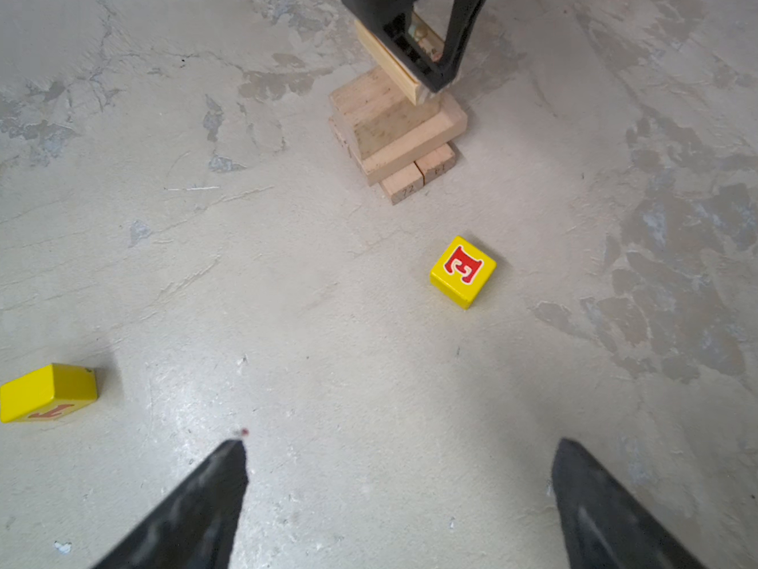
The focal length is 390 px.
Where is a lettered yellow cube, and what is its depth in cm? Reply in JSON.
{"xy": [461, 271], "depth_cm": 22.4}
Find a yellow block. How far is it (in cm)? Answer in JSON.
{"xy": [53, 391], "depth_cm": 20.3}
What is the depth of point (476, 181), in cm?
26.5
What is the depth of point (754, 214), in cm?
24.8
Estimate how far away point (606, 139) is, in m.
0.271
